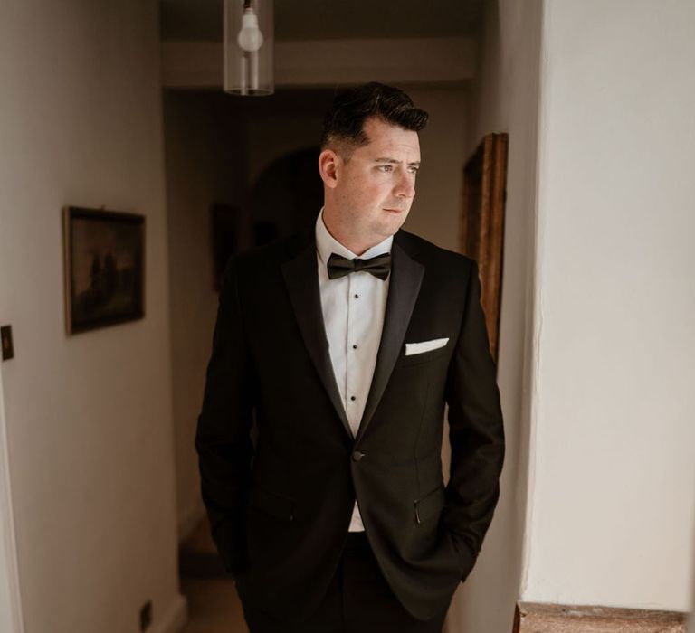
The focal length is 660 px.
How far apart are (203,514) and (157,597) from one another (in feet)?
5.27

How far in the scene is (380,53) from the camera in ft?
10.6

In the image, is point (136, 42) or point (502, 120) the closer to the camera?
point (502, 120)

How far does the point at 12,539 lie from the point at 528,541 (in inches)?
54.0

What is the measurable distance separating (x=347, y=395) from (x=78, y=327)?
1.27 metres

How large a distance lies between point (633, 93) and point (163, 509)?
267 centimetres

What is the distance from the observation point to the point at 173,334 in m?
4.20

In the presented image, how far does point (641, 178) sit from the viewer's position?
54.5 inches

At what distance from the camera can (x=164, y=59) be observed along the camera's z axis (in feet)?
10.8

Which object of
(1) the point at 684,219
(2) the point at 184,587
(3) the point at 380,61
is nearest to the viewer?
(1) the point at 684,219

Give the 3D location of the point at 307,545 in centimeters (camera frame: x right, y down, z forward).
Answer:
(-9, 52, 152)

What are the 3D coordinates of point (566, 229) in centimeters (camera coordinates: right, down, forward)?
(47, -19, 141)

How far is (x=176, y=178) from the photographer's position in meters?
4.08

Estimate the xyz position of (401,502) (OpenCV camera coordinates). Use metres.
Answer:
(0.12, 0.42, 1.51)

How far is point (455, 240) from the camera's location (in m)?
3.69

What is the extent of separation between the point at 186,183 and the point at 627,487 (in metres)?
3.44

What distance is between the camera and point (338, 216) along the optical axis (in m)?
1.45

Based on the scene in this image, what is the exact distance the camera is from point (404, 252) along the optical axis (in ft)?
4.99

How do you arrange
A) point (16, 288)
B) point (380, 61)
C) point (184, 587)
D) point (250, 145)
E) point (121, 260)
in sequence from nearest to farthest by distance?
1. point (16, 288)
2. point (121, 260)
3. point (380, 61)
4. point (184, 587)
5. point (250, 145)

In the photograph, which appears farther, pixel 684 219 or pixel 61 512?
pixel 61 512

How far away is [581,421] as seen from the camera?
146cm

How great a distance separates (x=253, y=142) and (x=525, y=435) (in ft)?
14.1

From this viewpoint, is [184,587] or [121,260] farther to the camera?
[184,587]
